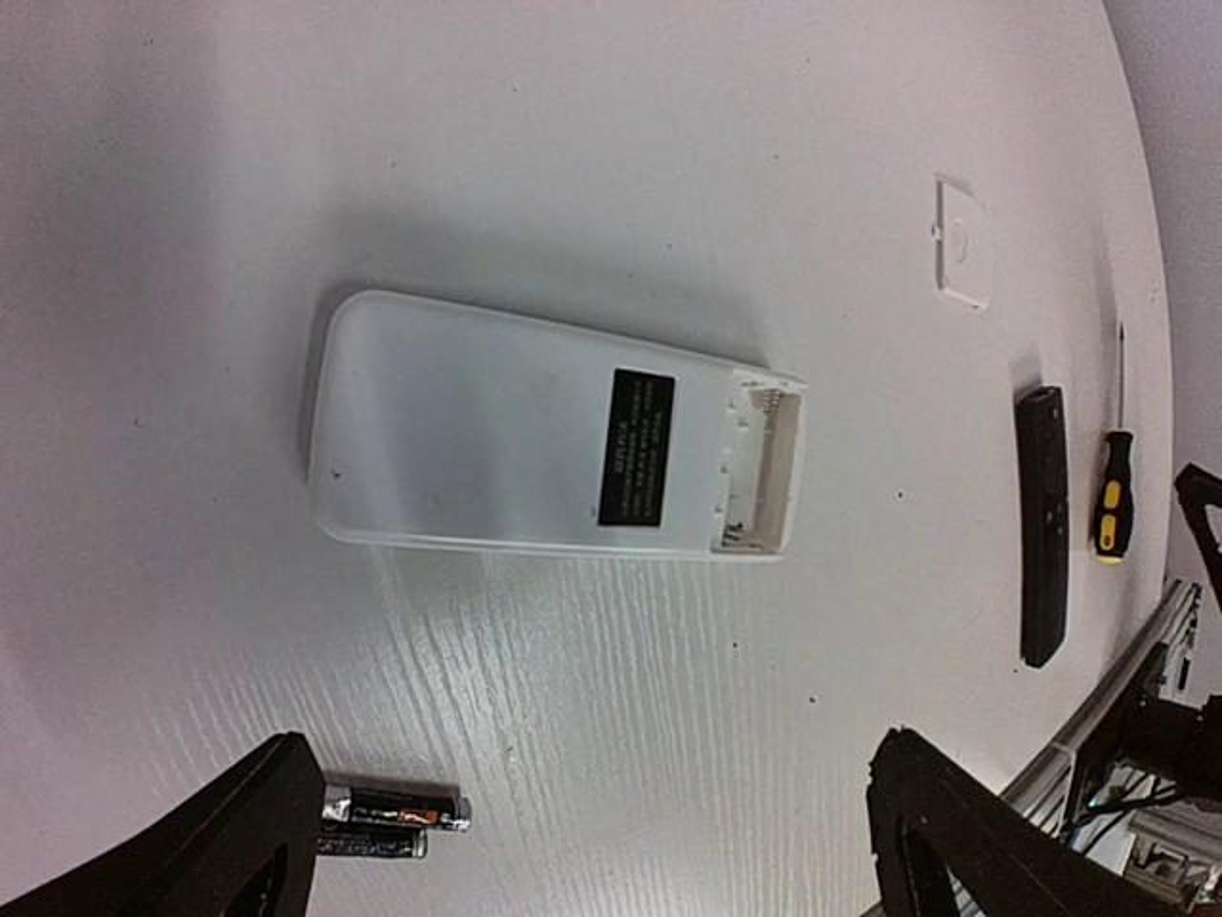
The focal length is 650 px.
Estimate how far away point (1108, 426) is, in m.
0.33
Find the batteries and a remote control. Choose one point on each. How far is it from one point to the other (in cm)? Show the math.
Batteries: pixel (392, 818), depth ≈ 14.3 cm
Remote control: pixel (516, 449), depth ≈ 14.3 cm
Gap across the image ≈ 10.0 cm
Depth gap = 14.3 − 14.3 = 0.0 cm
Total distance = √(gap across the image² + depth gap²) = √(10.0² + 0.0²) = 10.0 cm
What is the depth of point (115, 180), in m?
0.11
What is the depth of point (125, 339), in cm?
11.9
